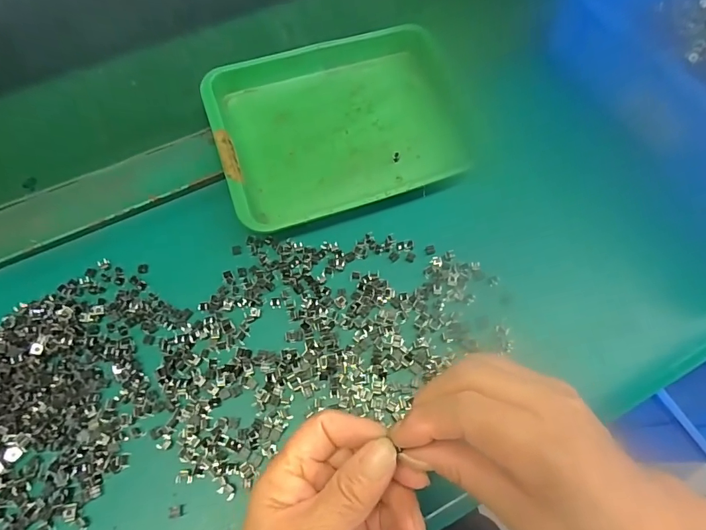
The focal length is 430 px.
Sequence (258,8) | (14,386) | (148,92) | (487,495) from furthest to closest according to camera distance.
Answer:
(258,8)
(148,92)
(14,386)
(487,495)

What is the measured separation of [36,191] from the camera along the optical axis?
37.2cm

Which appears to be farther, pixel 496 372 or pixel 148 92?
pixel 148 92

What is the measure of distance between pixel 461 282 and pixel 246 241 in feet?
0.553

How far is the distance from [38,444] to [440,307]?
0.277 meters

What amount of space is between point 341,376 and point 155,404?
0.123 metres

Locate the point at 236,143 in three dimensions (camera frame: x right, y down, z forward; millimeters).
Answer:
(-98, -103, 363)

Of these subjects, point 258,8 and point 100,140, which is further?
point 258,8

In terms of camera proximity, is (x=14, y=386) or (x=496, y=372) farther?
(x=14, y=386)

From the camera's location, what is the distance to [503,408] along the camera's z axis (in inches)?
7.06

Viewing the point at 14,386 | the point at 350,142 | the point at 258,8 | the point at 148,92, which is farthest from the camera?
the point at 258,8

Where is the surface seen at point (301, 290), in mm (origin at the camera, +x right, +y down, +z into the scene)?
(-38, 19, 317)

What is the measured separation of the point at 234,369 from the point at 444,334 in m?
0.146

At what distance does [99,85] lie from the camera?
1.386 feet

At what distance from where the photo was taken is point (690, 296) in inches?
13.11

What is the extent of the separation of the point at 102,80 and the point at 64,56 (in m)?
0.069

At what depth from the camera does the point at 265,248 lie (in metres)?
0.334

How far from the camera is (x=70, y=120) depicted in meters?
0.401

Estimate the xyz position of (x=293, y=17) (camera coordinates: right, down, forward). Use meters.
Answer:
(-0.064, -0.266, 0.462)

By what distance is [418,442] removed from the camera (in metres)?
0.192

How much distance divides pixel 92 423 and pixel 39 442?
0.032 metres

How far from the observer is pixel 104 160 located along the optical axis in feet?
1.244

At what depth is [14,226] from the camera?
0.349m
